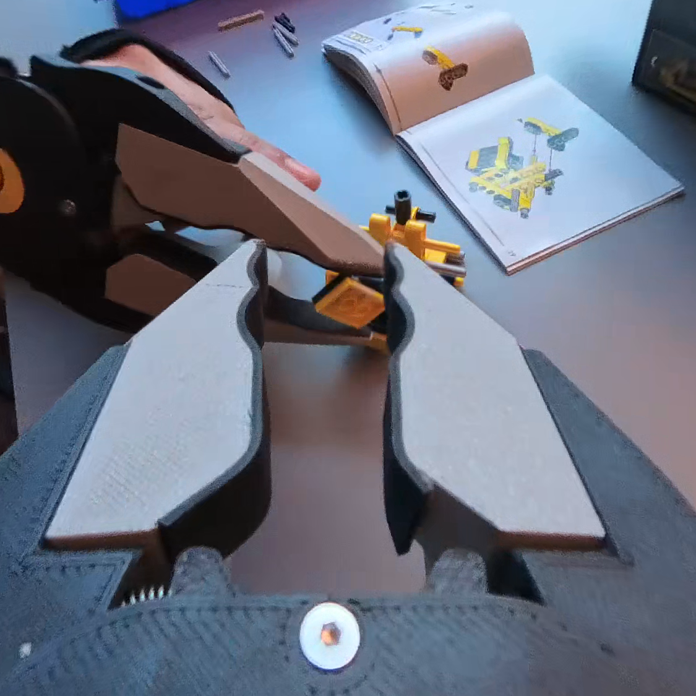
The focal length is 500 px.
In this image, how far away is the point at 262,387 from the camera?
0.087 meters

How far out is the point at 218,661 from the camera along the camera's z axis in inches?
2.01

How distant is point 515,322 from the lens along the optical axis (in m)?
0.230

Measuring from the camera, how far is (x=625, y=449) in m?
0.079

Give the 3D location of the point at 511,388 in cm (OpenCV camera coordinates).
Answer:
(2.8, 0.6, 8.8)

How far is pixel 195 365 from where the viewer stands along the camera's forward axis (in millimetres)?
89

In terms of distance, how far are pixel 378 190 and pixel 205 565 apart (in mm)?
249

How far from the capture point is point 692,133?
0.266m

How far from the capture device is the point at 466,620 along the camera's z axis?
55 millimetres

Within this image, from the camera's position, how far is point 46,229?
17.1 cm

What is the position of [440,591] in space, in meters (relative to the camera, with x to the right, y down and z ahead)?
(0.010, 0.027, 0.061)

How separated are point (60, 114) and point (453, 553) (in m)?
0.165

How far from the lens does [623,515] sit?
0.231 feet

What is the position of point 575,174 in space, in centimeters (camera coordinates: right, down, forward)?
(12.0, -9.4, 26.1)
